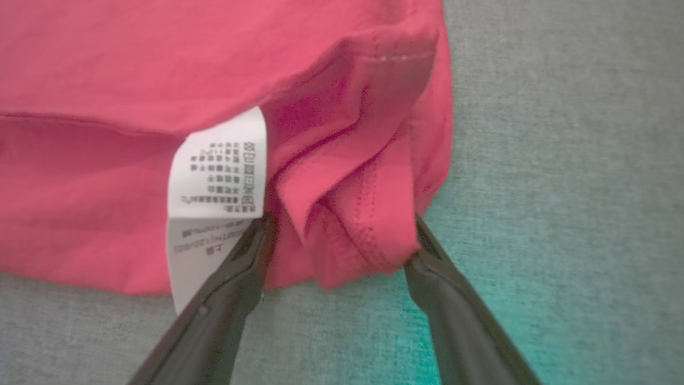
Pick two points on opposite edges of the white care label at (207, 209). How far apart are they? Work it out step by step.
Real size ~ 2.5 cm
Opposite edges: (168, 208), (262, 211)
Size in pixels = sqrt((262 - 168)**2 + (211 - 208)**2) = 94 px
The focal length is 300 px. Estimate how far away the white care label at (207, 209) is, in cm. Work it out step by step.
Depth = focal length * real size / size in pixels = 300 * 2.5 / 94 = 8.0 cm
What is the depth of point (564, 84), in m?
0.12
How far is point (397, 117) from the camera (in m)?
0.09
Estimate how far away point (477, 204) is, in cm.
10.7
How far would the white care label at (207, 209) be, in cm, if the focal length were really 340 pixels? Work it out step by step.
Depth = focal length * real size / size in pixels = 340 * 2.5 / 94 = 9.0 cm
